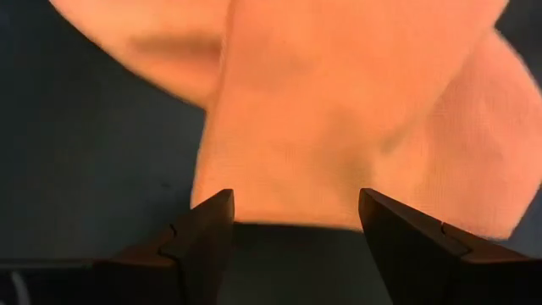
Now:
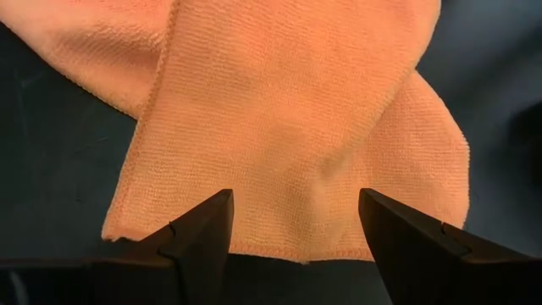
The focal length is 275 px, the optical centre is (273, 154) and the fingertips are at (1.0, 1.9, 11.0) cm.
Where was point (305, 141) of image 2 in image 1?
[362, 120]
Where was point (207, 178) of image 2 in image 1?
[271, 161]
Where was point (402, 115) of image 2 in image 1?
[474, 82]
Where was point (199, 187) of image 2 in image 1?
[265, 170]
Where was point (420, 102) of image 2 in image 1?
[495, 66]
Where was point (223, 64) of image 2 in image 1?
[280, 54]
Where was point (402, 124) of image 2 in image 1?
[473, 91]
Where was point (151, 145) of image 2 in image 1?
[220, 134]
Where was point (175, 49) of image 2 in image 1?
[234, 41]
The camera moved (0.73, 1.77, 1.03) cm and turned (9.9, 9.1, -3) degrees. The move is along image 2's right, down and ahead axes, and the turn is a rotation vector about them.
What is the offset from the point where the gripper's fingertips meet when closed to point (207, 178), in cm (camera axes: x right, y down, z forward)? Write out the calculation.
Same point in image 1: (271, 161)
Lens distortion: small
With the camera's turn undone = (271, 161) rotated by (-9.9, -9.1, 3) degrees = (225, 208)
Parallax in y = 208 - 178 = 30 px
Pixels from centre = 208 - 154 = 54 px
Depth = (focal length * move down - pixels from centre * move ahead) / parallax = (275 * 1.77 - 54 * 1.03) / 30 = (486.75 - 55.62) / 30 = 431.13 / 30 = 14.4 cm
Right of the camera = (x - centre x) * depth / focal length = (207 - 273) * 14.4 / 275 = -3.5 cm
Down from the camera = (y - centre y) * depth / focal length = (178 - 154) * 14.4 / 275 = 1.3 cm
From the fingertips = (right, down, depth) - fingertips = (-3.5, 1.3, 14.4) - (1.0, 1.9, 11.0) = (-4.5, -0.6, 3.4) cm
Would closing now pinch that exact spot? no
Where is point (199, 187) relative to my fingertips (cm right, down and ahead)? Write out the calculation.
Same point in image 1: (265, 170)
Lens distortion: small
With the camera's turn undone = (265, 170) rotated by (-9.9, -9.1, 3) degrees = (218, 218)
Parallax in y = 218 - 187 = 31 px
Pixels from centre = 218 - 154 = 64 px
Depth = (focal length * move down - pixels from centre * move ahead) / parallax = (275 * 1.77 - 64 * 1.03) / 31 = (486.75 - 65.92) / 31 = 420.83 / 31 = 13.6 cm
Right of the camera = (x - centre x) * depth / focal length = (199 - 273) * 13.6 / 275 = -3.7 cm
Down from the camera = (y - centre y) * depth / focal length = (187 - 154) * 13.6 / 275 = 1.6 cm
From the fingertips = (right, down, depth) - fingertips = (-3.7, 1.6, 13.6) - (1.0, 1.9, 11.0) = (-4.7, -0.3, 2.6) cm
Would closing now pinch that exact spot? no
